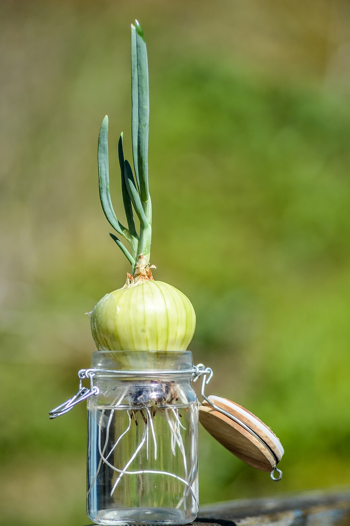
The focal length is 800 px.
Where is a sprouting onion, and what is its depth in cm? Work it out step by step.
Pixel: (140, 291)
Opposite edges: (133, 26), (143, 349)
Size in pixels = √((143 − 133)² + (349 − 26)²) = 323 px
Real size ≈ 21.2 cm
Depth = focal length × real size / size in pixels = 800 × 21.2 / 323 = 52.5 cm
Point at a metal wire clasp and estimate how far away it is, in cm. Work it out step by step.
Pixel: (78, 395)
Opposite edges: (52, 418), (94, 373)
Size in pixels = √((94 − 52)² + (418 − 373)²) = 62 px
Real size ≈ 4.1 cm
Depth = focal length × real size / size in pixels = 800 × 4.1 / 62 = 52.9 cm
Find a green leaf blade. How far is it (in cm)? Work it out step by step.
Pixel: (143, 112)
Opposite edges: (136, 20), (144, 200)
Size in pixels = √((144 − 136)² + (200 − 20)²) = 180 px
Real size ≈ 12.0 cm
Depth = focal length × real size / size in pixels = 800 × 12.0 / 180 = 53.3 cm
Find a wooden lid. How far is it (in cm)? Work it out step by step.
Pixel: (239, 436)
Opposite edges: (203, 403), (278, 461)
Size in pixels = √((278 − 203)² + (461 − 403)²) = 95 px
Real size ≈ 6.3 cm
Depth = focal length × real size / size in pixels = 800 × 6.3 / 95 = 53.1 cm
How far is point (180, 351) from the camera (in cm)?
52.5
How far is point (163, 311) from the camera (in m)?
0.509
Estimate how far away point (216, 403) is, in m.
0.541
